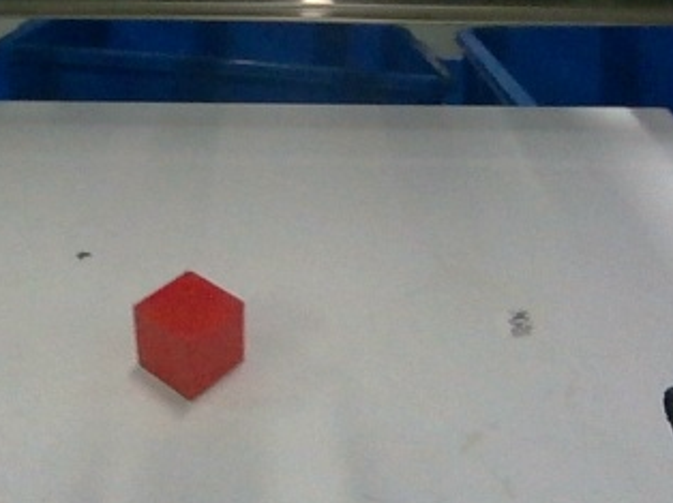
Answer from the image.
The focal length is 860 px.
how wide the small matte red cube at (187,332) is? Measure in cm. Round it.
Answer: Somewhere near 5 centimeters.
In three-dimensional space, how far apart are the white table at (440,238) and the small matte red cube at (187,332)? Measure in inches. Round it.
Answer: Somewhere around 7 inches.
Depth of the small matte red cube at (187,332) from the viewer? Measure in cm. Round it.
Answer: Looks like 36 centimeters.
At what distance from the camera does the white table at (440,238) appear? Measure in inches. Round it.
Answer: Approximately 19 inches.
